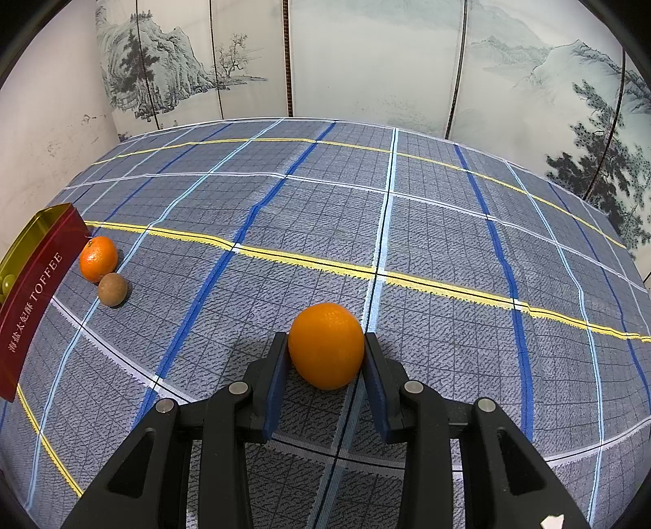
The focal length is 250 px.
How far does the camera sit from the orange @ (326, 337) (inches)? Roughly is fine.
4 in.

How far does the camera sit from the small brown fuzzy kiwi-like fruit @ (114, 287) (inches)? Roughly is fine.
5 in.

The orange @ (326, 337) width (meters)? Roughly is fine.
0.03 m.

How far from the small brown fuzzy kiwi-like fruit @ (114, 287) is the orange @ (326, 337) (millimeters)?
152 mm.

